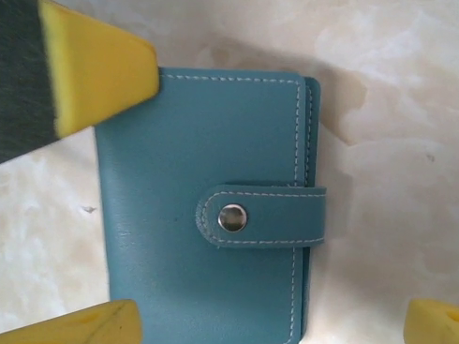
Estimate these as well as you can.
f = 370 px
Which way must you shift to be aligned with the round button: left or right?
=> left
up or down, tool frame, gripper line to the round button, how far
I need it in cm. Positive means down.
=> -0.5
Can you confirm the card holder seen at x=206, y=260 lies to the right of the end effector?
=> nope
The round button: still ahead of the fingertips after they advance 9 cm in the direction they face?
=> nope
